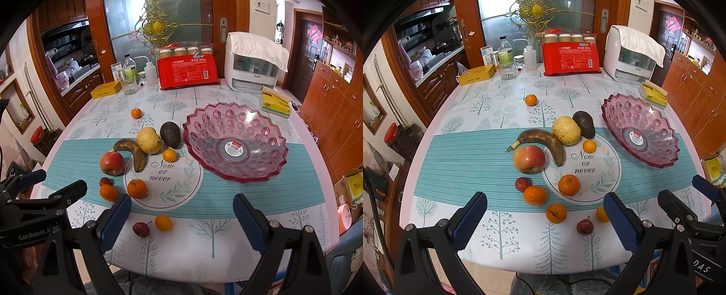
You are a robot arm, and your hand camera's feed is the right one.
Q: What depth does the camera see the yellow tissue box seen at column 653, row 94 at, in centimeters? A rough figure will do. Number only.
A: 44
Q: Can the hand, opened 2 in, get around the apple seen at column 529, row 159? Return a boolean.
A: False
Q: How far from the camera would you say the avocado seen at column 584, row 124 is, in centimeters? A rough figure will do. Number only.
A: 34
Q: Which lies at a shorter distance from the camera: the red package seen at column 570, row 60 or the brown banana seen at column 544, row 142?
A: brown banana
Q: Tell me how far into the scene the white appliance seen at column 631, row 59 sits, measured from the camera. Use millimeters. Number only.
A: 445
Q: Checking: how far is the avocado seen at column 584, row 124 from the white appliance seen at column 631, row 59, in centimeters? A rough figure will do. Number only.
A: 49
